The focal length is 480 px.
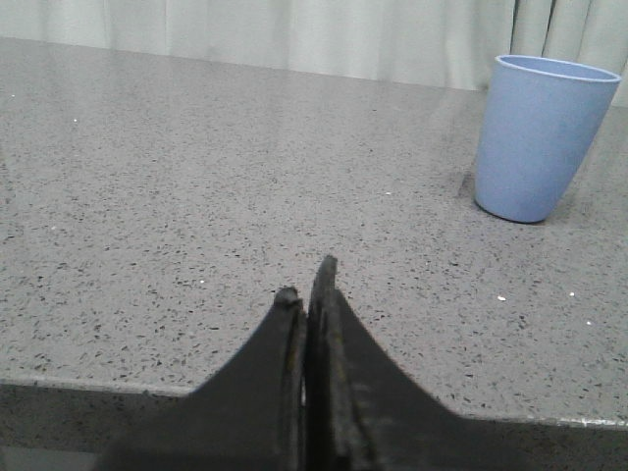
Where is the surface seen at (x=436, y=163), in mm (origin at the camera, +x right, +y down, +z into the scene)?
(113, -47, 450)

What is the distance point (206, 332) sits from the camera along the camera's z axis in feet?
0.711

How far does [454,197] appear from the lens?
0.383 meters

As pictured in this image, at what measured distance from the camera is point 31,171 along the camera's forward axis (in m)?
0.343

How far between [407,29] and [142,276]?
61.9 centimetres

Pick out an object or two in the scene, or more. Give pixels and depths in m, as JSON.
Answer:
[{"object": "blue cup", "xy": [539, 137], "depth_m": 0.313}]

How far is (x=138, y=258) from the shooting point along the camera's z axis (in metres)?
0.262

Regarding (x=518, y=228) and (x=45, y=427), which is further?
(x=518, y=228)

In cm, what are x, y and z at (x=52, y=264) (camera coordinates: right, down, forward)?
(-13.5, 2.6, 24.9)

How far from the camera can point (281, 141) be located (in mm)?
458

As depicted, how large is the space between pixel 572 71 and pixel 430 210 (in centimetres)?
14.1

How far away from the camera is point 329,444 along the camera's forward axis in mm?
72

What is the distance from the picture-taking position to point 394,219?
336 mm

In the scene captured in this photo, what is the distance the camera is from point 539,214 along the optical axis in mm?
349

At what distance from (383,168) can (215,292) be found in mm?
226

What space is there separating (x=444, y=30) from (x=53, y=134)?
570mm

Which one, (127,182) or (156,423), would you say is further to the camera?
(127,182)

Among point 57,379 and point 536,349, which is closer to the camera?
point 57,379
